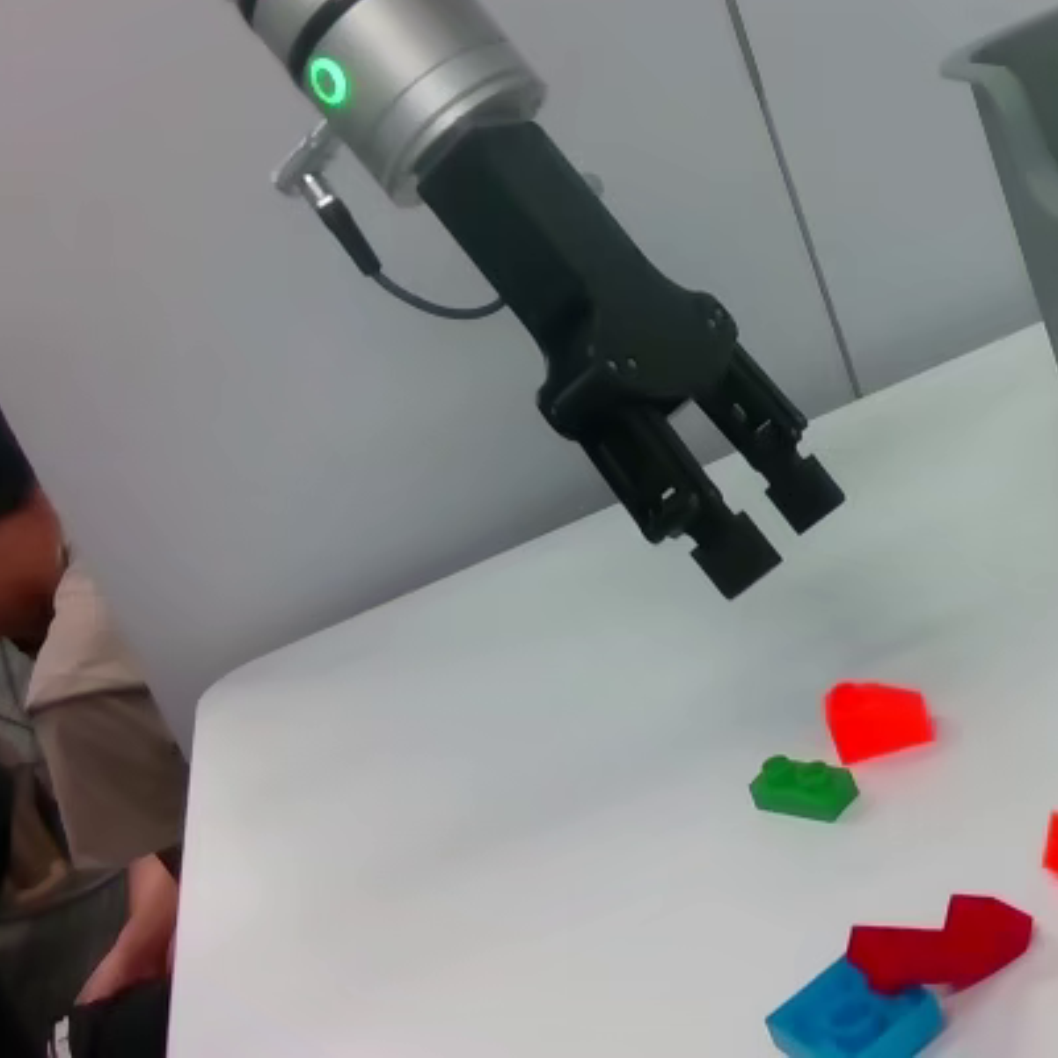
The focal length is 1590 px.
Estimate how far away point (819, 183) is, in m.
0.845
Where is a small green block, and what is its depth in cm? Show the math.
Pixel: (811, 792)
Opposite edges: (757, 781), (855, 797)
Apparent size = sqrt((855 - 757)^2 + (797 - 781)^2) = 99 px
Real size: about 3.4 cm
Distance = focal length * real size / apparent size = 1590 * 3.4 / 99 = 54.6 cm
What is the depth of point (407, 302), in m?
0.794
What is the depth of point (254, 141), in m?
0.756
